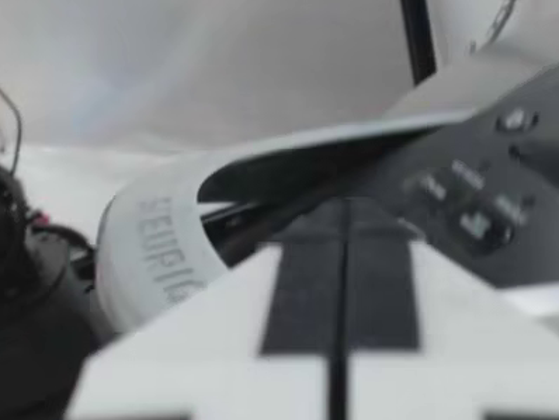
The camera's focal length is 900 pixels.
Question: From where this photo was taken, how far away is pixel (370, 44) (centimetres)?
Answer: About 81.6 centimetres from the camera.

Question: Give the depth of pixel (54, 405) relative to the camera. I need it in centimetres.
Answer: Estimated at 61.6 centimetres.

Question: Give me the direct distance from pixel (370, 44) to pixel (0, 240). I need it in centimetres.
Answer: Straight line: 39.6 centimetres.

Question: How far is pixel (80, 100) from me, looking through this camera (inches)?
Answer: 37.3 inches from the camera.

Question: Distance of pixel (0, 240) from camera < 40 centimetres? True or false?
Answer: False.

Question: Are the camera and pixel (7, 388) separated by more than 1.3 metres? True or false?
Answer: False.

